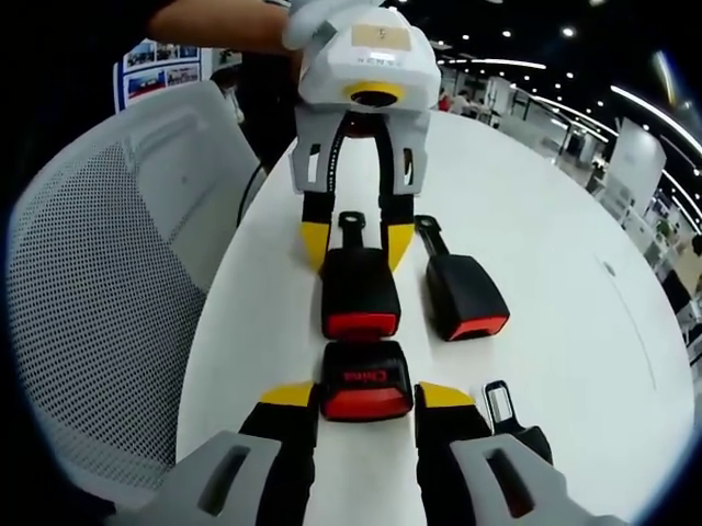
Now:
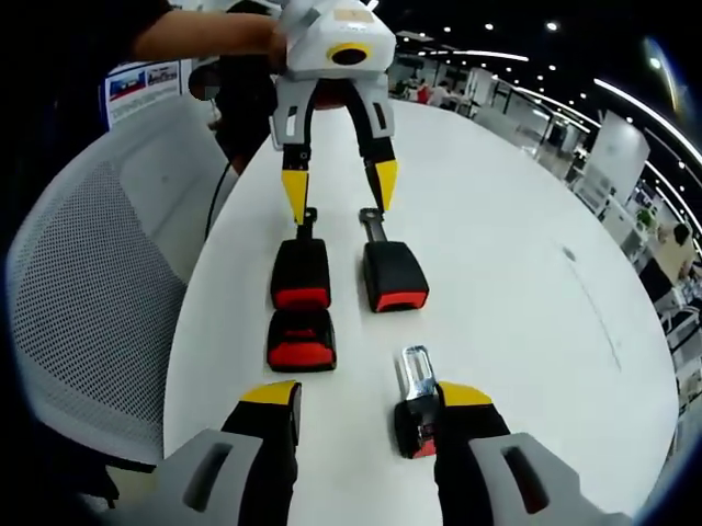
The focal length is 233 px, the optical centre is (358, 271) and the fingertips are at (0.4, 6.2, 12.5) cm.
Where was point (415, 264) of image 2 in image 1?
[490, 284]
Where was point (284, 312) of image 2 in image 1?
[341, 344]
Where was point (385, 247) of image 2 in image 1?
[453, 262]
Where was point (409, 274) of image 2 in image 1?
[487, 296]
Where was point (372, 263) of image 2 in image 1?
[443, 282]
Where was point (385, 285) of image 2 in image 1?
[464, 310]
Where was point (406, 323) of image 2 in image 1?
[482, 353]
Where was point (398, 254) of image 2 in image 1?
[470, 271]
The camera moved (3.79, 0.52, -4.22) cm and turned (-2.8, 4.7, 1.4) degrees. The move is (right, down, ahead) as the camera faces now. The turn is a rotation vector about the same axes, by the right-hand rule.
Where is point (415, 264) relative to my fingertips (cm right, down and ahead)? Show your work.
In image 1: (490, 284)
Lens distortion: too large to triangulate
Depth by eye ≈ 21.2 cm
Right of the camera = (x − centre x) × depth ÷ focal length = (415 − 358) × 21.2 ÷ 233 = 5.2 cm
Down from the camera = (y − centre y) × depth ÷ focal length = (264 − 271) × 21.2 ÷ 233 = -0.6 cm
From the fingertips = (right, down, depth) − fingertips = (5.2, -0.6, 21.2) − (0.4, 6.2, 12.5) = (4.8, -6.8, 8.7) cm
Is that point where the fingertips would close? no
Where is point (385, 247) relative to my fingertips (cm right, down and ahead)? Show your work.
In image 1: (453, 262)
Lens distortion: too large to triangulate
Depth by eye ≈ 22.8 cm
Right of the camera = (x − centre x) × depth ÷ focal length = (385 − 358) × 22.8 ÷ 233 = 2.6 cm
Down from the camera = (y − centre y) × depth ÷ focal length = (247 − 271) × 22.8 ÷ 233 = -2.3 cm
From the fingertips = (right, down, depth) − fingertips = (2.6, -2.3, 22.8) − (0.4, 6.2, 12.5) = (2.2, -8.5, 10.3) cm
Is that point where the fingertips would close? no
